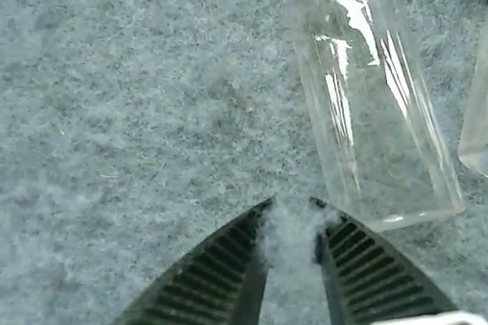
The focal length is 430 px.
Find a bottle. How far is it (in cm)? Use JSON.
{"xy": [383, 152], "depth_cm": 16.8}
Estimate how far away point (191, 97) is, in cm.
17.3
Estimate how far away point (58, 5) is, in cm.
18.3
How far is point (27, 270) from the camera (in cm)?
15.8
